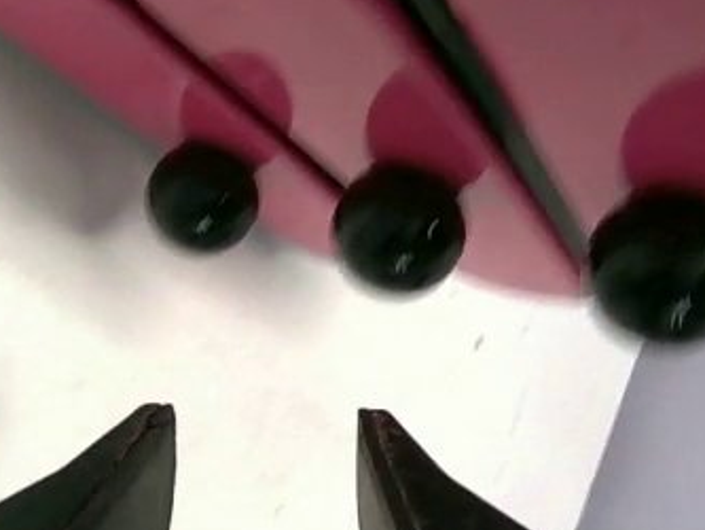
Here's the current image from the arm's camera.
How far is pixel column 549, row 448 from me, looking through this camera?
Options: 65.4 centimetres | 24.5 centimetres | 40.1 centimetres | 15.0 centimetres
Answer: 65.4 centimetres
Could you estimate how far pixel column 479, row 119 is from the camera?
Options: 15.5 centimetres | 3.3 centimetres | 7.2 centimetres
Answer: 15.5 centimetres
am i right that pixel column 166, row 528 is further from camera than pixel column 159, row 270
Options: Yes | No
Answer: No
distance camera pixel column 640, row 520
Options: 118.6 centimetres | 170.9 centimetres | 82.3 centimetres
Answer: 82.3 centimetres
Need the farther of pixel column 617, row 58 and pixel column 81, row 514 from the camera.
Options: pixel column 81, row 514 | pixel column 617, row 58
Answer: pixel column 617, row 58
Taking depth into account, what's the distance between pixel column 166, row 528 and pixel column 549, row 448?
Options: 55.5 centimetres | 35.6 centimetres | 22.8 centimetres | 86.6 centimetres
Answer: 55.5 centimetres
